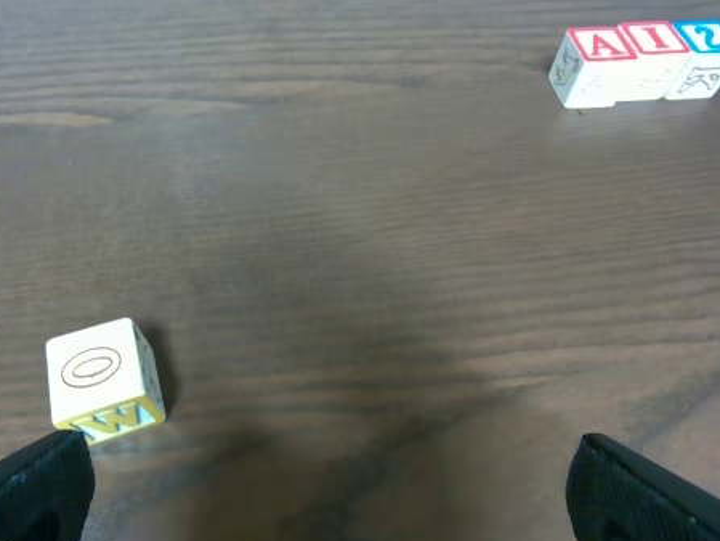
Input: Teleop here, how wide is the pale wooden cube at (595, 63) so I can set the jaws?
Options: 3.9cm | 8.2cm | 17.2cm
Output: 3.9cm
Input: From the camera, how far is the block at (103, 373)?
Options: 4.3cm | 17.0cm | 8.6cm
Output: 17.0cm
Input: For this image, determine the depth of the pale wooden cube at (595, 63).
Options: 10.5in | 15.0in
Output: 10.5in
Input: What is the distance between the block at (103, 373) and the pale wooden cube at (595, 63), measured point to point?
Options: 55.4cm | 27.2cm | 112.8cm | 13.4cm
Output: 27.2cm
